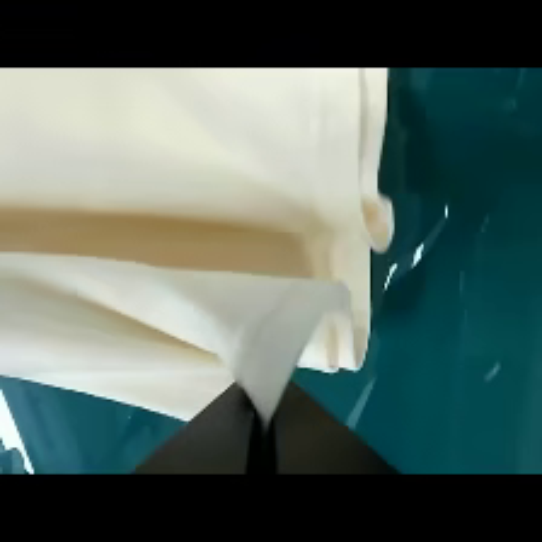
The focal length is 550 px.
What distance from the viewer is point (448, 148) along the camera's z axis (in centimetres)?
20.6

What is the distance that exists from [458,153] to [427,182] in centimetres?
1.5

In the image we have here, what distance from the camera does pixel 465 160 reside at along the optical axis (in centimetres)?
20.7

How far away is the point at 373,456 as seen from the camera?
0.111 meters

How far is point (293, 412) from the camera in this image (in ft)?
0.433

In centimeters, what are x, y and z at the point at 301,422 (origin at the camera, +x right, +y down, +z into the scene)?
(1.5, 2.8, 12.7)

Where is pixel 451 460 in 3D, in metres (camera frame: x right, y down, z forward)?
(0.110, 0.081, 0.283)

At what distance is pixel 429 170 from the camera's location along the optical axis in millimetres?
212

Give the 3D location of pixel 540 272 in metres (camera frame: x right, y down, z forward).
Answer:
(0.121, -0.011, 0.220)

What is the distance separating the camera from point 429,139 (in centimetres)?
20.6

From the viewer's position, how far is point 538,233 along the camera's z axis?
0.212 m

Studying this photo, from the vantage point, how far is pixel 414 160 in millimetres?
212

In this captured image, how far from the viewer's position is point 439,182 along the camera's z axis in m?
0.213
